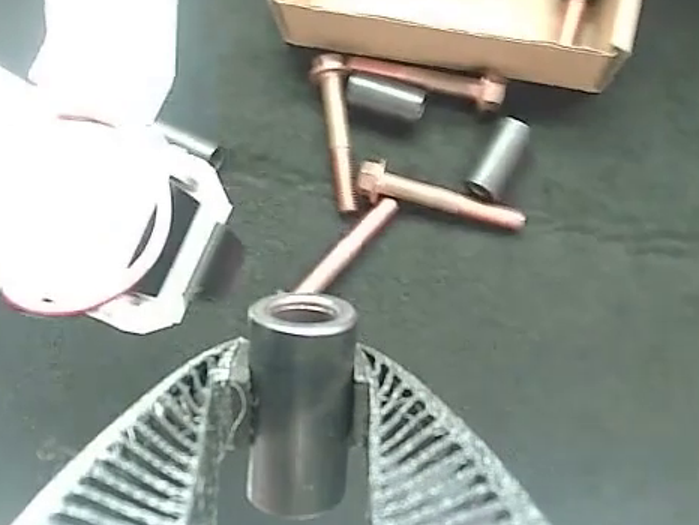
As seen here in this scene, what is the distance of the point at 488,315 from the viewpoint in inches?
12.03

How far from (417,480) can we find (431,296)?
21.8cm

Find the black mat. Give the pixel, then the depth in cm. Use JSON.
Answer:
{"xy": [614, 360], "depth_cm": 29.5}

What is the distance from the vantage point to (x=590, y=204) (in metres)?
0.309

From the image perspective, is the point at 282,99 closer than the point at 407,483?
No

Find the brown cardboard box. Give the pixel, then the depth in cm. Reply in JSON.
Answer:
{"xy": [434, 35], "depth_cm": 29.2}

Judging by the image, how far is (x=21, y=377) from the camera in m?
0.335

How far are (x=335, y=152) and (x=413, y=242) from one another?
0.180 ft

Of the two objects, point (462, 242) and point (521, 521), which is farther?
point (462, 242)

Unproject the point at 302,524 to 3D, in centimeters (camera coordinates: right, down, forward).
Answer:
(-2.1, 11.4, 29.9)

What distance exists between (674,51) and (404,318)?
0.170 metres

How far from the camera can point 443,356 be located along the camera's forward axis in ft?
0.999

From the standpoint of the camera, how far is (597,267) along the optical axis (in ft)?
0.995

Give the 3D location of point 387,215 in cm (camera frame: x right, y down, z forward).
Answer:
(1.7, -2.2, 31.4)

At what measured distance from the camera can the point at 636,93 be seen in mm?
315

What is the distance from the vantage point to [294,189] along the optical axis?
1.078ft

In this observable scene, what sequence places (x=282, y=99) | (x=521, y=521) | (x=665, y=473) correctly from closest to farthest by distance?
(x=521, y=521)
(x=665, y=473)
(x=282, y=99)

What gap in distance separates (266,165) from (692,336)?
0.660 feet

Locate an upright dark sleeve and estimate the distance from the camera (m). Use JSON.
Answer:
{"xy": [300, 426], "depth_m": 0.116}

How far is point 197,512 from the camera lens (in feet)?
0.296
